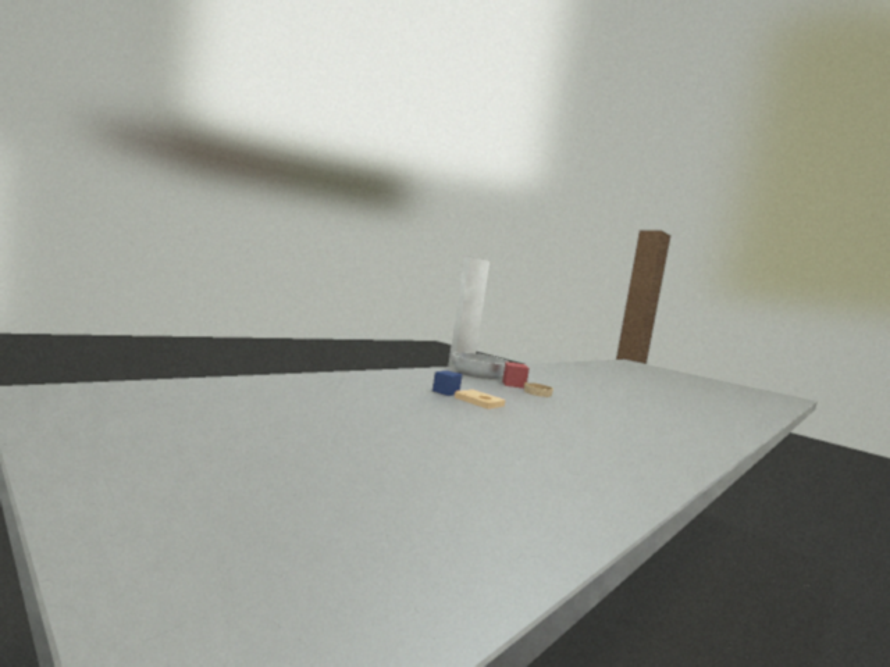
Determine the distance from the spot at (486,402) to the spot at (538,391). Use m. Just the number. 0.202
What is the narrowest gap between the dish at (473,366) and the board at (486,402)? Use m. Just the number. 0.169
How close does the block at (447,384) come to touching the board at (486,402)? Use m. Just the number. 0.009
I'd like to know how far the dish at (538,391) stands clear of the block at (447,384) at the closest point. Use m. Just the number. 0.171
